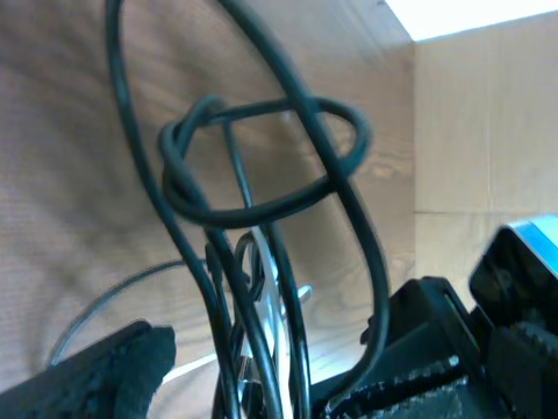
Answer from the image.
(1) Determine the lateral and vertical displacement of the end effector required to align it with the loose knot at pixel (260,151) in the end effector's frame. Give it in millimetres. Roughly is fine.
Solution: Aligning the claw with the loose knot at pixel (260,151) in the end effector's frame takes 77 mm to the left and 47 mm down.
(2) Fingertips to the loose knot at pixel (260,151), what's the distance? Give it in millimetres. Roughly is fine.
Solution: The gap between the jaw tips and the loose knot at pixel (260,151) is about 323 mm.
